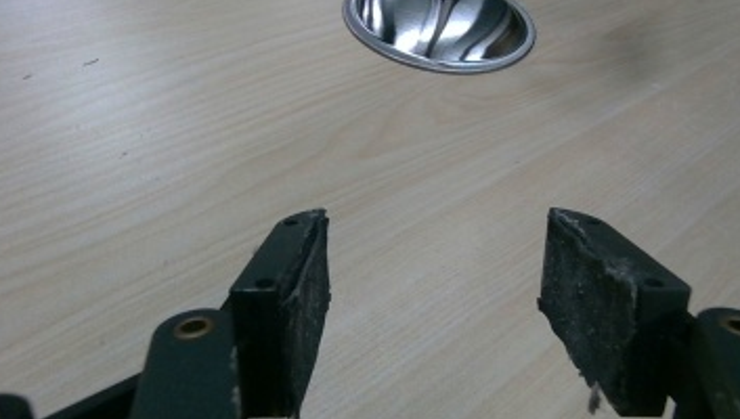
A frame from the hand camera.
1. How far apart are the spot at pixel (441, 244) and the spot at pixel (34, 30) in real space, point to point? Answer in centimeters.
I'd say 28.5 cm.
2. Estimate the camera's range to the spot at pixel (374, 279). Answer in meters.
The depth is 0.194 m.
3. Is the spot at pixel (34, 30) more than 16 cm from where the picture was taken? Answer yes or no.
Yes
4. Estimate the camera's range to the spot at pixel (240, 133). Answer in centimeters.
About 24.7 cm from the camera.
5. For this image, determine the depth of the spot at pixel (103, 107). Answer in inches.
Looks like 9.9 in.
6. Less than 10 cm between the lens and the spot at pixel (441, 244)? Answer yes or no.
No
